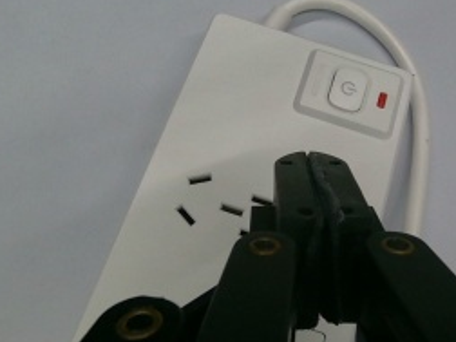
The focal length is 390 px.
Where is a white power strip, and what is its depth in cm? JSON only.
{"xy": [281, 96], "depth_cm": 14.9}
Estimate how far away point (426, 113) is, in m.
0.172
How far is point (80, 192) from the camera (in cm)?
15.8
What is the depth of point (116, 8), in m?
0.184
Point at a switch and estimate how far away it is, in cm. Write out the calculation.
Pixel: (351, 80)
Edge pixels: (331, 85), (364, 93)
Apparent size = √((364 - 331)² + (93 - 85)²) = 34 px
Actual size ≈ 1.3 cm
Depth = focal length × actual size / apparent size = 390 × 1.3 / 34 = 14.9 cm
